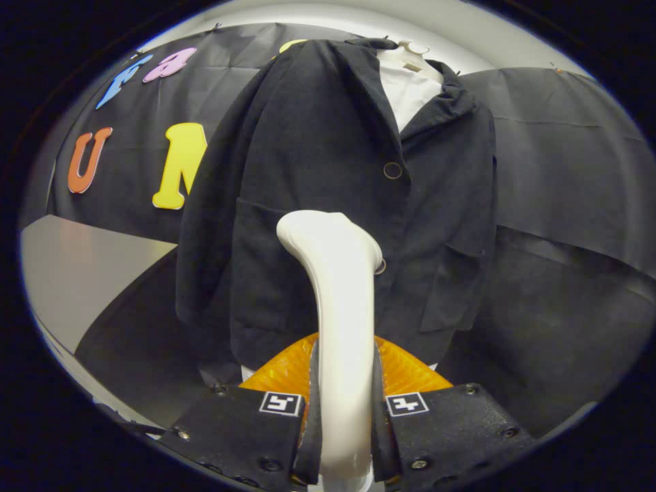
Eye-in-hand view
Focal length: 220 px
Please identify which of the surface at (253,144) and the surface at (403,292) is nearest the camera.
The surface at (253,144).
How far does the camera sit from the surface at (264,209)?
Around 8.9 inches.
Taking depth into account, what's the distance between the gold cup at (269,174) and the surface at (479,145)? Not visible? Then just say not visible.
not visible
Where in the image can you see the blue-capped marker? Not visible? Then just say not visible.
not visible
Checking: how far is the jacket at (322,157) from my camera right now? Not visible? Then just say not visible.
Around 9.2 inches.
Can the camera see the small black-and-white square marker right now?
Yes.
